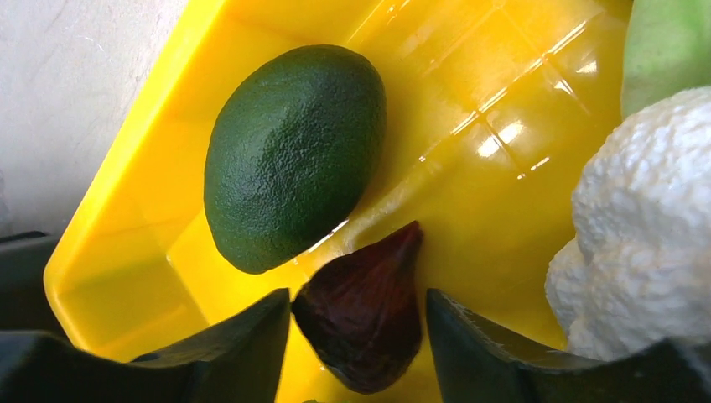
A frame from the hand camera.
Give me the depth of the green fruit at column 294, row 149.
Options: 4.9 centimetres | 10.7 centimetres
10.7 centimetres
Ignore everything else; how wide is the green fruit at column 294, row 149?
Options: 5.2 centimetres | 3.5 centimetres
5.2 centimetres
